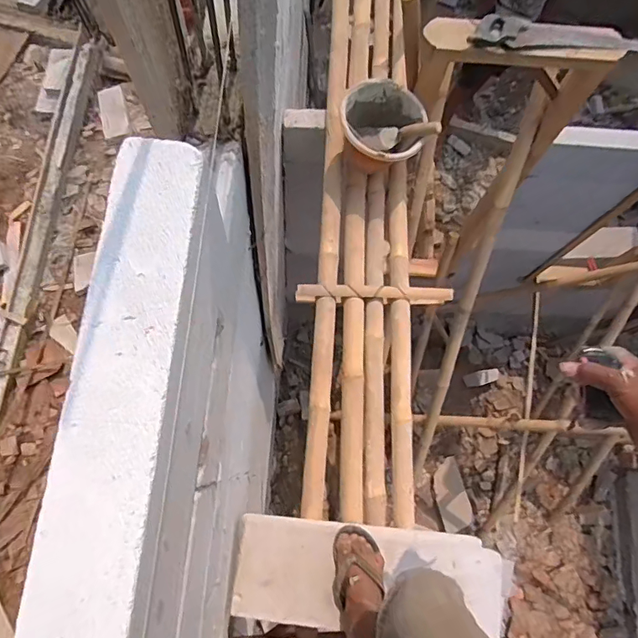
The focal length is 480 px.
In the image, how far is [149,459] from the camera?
0.34 m

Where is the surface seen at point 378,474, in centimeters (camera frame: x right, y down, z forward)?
(16.9, 44.2, 137.0)

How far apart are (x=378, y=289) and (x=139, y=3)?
1.08m

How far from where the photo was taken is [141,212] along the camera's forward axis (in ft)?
1.30

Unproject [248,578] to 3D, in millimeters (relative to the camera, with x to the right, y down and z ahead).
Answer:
(-161, 590, 1084)

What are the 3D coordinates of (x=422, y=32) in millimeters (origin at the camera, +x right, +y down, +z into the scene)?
(296, -819, 1388)

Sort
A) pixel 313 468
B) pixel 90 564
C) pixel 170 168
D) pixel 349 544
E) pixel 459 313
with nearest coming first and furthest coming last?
pixel 90 564
pixel 170 168
pixel 349 544
pixel 313 468
pixel 459 313

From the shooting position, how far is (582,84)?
5.102ft

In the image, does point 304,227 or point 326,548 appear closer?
point 326,548

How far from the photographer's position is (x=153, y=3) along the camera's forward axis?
0.53 metres

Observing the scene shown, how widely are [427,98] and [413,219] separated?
447mm

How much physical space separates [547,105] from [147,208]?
5.632 ft

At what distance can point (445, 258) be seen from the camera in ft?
9.18

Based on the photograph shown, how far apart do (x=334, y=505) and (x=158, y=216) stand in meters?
1.14

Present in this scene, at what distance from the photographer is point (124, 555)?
32.2cm

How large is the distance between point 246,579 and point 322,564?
0.590 ft

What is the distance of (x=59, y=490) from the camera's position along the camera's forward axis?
0.33m

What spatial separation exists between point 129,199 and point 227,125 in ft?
1.01

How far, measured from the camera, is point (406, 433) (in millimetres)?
1395

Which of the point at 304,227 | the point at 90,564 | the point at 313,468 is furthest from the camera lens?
the point at 304,227

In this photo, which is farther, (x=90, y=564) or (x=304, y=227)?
(x=304, y=227)

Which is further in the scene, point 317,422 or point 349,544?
point 317,422

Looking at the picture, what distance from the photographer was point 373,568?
3.556ft
